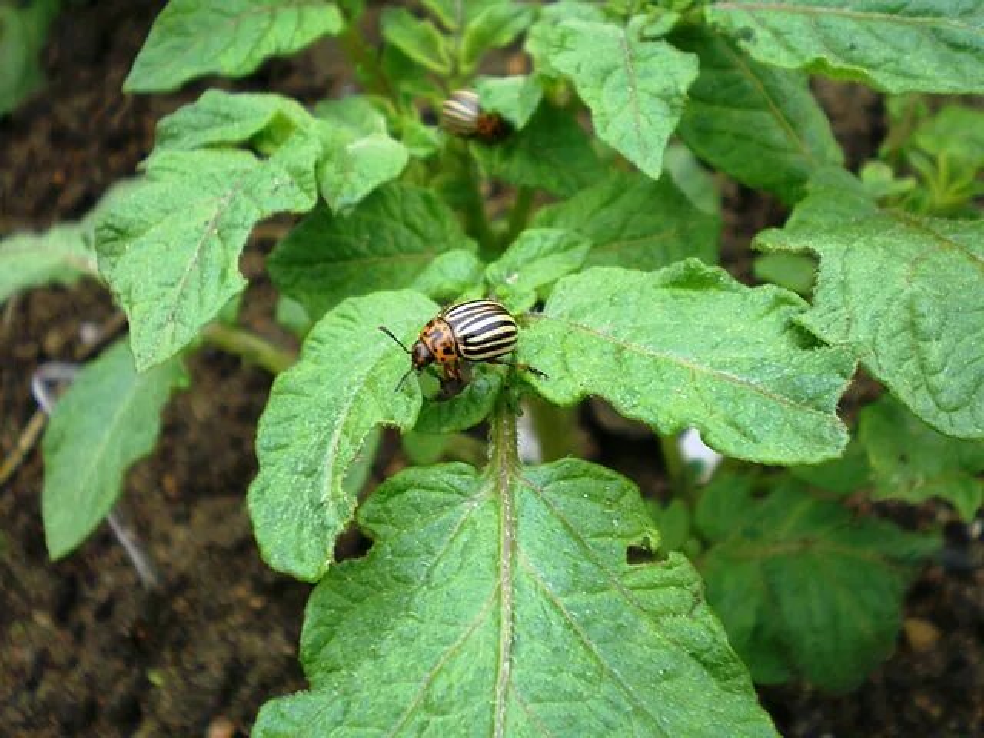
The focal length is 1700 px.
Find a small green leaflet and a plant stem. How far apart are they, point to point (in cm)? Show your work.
Small green leaflet: pixel (694, 359), depth ≈ 14.3 cm
Plant stem: pixel (249, 346), depth ≈ 20.4 cm
Difference in the image plane ≈ 4.6 cm
Depth difference = 20.4 − 14.3 = 6.1 cm
Total distance = √(difference in the image plane² + depth difference²) = √(4.6² + 6.1²) = 7.6 cm
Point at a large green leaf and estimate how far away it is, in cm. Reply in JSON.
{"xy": [512, 617], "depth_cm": 14.3}
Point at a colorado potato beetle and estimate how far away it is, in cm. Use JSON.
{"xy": [463, 340], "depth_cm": 14.7}
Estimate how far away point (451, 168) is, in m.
0.188
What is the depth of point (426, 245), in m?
0.174
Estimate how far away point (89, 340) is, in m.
0.241
